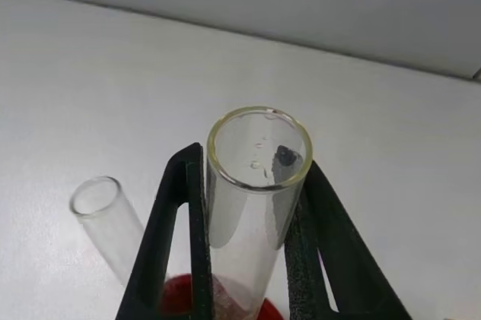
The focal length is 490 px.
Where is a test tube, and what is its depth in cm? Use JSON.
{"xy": [101, 207], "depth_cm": 32.8}
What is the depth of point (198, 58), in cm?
35.2
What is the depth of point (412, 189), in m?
0.316
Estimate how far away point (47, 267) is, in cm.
31.8
